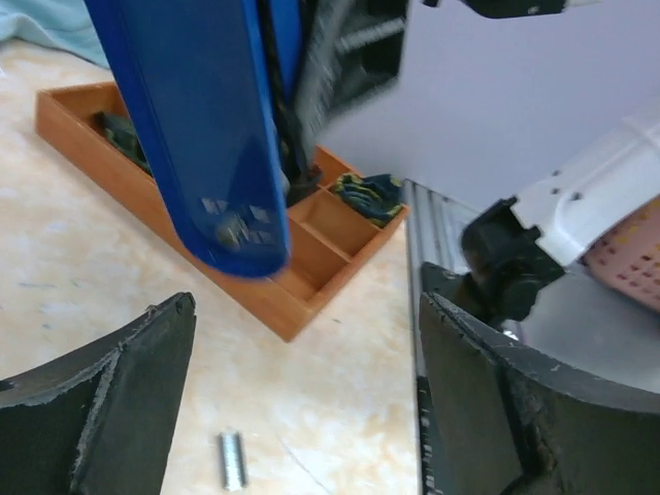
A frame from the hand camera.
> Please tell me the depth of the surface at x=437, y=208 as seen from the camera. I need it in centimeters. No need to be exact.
approximately 72 centimeters
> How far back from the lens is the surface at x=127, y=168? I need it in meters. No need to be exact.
approximately 0.40 meters
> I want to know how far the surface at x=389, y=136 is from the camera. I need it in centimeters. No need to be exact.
approximately 71 centimeters
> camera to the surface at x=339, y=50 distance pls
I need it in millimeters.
approximately 142 millimeters
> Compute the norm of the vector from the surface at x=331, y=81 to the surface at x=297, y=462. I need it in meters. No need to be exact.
approximately 0.28 meters
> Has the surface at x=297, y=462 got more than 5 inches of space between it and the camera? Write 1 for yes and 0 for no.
1
